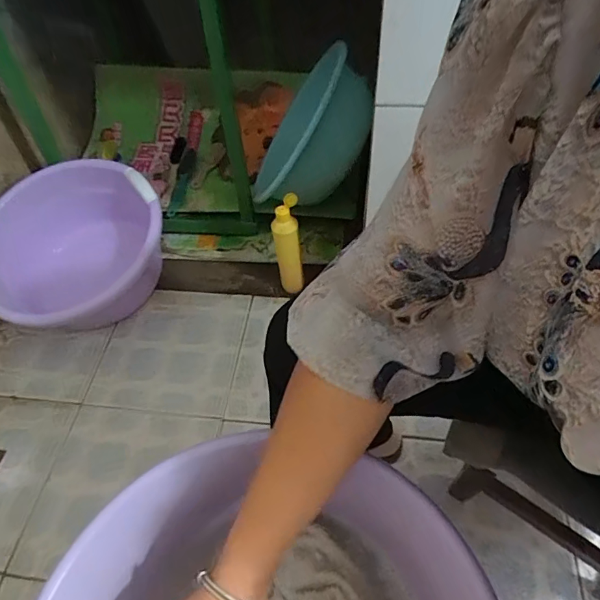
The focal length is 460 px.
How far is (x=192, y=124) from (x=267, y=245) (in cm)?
55.3

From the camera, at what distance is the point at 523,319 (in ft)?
1.00

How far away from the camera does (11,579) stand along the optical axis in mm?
740

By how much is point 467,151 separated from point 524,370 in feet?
0.57

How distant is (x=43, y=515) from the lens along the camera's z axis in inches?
31.34

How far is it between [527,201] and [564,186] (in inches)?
0.72

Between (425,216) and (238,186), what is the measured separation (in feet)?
3.18

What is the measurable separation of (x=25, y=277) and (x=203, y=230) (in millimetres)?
470

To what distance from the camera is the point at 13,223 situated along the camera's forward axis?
106.5 centimetres

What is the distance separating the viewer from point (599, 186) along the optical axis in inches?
8.76

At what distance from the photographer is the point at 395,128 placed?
2.116ft

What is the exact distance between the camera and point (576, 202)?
0.766 ft

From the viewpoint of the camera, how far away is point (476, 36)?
0.695 ft

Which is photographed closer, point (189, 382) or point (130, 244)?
point (189, 382)

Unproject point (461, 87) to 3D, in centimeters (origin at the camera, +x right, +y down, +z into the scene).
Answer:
(8.0, -10.6, 22.7)

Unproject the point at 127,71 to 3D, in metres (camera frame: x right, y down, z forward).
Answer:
(-0.513, -0.682, 1.357)

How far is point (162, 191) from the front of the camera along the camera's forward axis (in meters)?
1.24

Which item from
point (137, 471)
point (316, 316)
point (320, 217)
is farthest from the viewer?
point (320, 217)

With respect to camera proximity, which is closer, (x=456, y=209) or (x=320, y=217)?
(x=456, y=209)

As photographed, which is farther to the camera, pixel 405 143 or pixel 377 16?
pixel 377 16

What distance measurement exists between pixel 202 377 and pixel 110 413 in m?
0.19

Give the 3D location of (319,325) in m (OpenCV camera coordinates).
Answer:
(0.015, 0.019, 0.355)

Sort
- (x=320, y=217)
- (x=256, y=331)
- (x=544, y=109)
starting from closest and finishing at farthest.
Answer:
(x=544, y=109) < (x=256, y=331) < (x=320, y=217)
